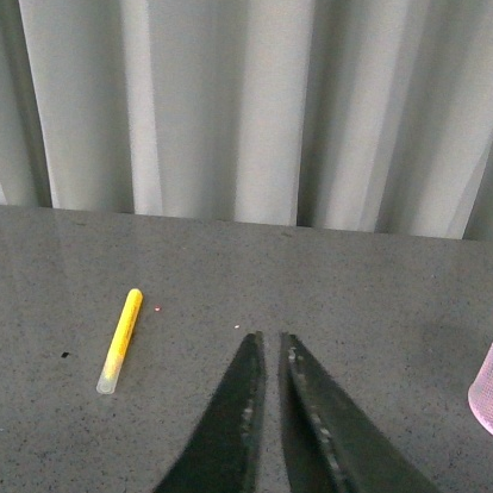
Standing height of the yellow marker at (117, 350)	1.5 cm
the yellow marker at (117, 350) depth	43.0 cm
